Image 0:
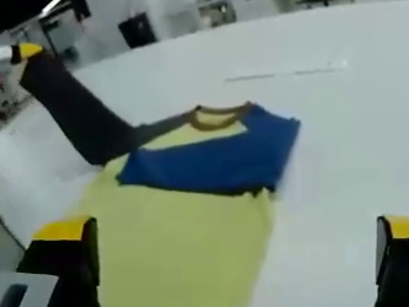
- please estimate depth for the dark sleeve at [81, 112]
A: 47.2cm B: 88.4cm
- A
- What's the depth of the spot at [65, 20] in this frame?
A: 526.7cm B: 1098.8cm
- A
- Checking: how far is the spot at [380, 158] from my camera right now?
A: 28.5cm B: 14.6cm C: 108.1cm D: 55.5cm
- A
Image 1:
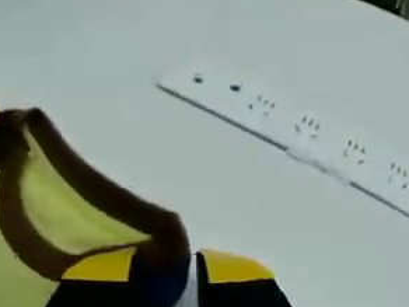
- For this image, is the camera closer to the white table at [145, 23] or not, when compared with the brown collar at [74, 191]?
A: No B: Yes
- A
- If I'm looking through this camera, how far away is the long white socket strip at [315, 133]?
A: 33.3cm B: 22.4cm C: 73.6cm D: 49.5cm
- B
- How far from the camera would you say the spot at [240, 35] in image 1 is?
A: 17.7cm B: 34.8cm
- B
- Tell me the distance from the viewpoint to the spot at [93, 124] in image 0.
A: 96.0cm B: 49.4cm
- B
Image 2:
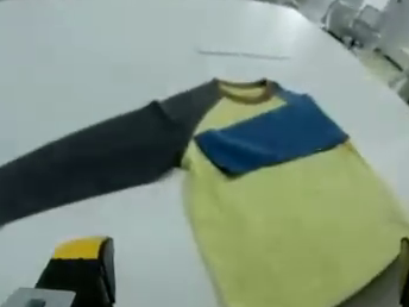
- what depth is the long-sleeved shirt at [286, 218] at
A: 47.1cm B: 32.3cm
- B
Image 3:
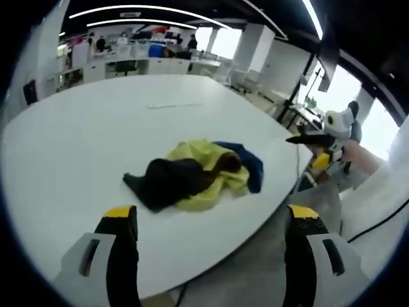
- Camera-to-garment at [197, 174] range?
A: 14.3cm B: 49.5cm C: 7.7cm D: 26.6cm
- D
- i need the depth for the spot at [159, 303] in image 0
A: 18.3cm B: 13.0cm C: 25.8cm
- C
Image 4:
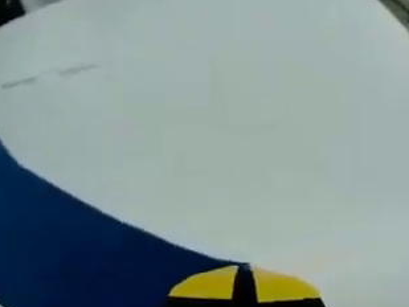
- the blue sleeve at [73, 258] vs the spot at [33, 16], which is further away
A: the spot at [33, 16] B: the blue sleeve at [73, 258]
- A
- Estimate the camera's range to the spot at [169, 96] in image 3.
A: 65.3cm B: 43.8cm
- A
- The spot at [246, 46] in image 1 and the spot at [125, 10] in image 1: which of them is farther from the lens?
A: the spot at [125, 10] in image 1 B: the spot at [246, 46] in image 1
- A
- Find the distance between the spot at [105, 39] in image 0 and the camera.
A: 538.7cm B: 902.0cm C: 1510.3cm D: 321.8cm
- D
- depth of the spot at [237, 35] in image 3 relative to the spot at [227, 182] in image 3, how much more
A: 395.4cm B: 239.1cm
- A
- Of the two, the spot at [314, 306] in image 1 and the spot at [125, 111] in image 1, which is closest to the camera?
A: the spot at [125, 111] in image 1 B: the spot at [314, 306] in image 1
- B
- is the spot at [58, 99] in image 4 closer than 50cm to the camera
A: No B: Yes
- B
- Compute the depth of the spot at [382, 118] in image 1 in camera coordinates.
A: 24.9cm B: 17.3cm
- A
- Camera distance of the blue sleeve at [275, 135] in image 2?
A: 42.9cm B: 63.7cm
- A
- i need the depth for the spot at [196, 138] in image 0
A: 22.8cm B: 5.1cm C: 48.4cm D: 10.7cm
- C
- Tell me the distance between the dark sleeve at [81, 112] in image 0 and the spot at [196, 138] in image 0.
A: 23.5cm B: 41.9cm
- A
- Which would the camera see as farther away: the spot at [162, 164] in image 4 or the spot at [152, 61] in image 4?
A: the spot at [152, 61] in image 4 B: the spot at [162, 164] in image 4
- A
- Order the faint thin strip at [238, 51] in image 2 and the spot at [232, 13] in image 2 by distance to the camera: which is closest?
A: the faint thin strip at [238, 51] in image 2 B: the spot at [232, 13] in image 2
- A
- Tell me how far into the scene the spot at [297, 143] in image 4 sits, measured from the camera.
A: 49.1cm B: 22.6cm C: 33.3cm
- B
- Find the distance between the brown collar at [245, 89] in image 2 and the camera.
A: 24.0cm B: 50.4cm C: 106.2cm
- B
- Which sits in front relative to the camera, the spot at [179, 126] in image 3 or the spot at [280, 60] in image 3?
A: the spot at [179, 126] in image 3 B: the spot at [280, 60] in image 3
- A
